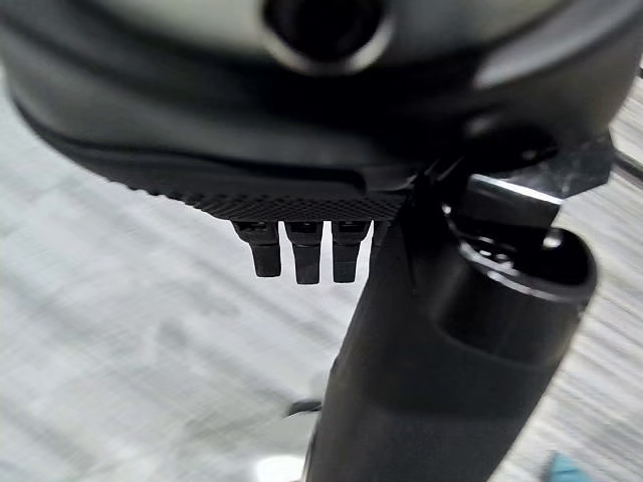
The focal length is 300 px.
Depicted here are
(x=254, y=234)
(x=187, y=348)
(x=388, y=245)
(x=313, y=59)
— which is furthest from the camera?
(x=187, y=348)

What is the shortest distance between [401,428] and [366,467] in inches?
0.82

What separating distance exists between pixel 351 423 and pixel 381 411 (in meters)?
0.013

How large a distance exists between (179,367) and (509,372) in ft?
2.419

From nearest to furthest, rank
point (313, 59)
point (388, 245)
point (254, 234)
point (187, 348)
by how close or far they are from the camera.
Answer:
1. point (313, 59)
2. point (388, 245)
3. point (254, 234)
4. point (187, 348)

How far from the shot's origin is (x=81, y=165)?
6.4cm

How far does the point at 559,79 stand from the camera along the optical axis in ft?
0.152

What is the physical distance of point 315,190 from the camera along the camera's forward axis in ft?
0.227

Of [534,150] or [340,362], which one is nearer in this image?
[534,150]

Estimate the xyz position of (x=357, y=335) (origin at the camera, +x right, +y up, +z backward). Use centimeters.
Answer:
(0.6, -2.2, -8.1)

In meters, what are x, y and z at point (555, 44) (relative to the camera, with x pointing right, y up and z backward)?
(0.030, 0.029, -0.042)

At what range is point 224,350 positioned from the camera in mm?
672

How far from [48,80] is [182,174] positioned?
0.93 inches

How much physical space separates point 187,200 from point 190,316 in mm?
685

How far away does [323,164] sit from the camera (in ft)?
0.198

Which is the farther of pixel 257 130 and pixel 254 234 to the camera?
pixel 254 234

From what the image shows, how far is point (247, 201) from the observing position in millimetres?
80

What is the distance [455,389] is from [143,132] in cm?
7.8

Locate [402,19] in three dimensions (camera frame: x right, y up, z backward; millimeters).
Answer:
(9, 30, -40)

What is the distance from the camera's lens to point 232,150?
0.057m

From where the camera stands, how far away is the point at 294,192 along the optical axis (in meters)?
0.071

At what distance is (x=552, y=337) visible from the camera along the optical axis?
0.187ft

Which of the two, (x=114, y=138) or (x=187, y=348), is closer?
(x=114, y=138)
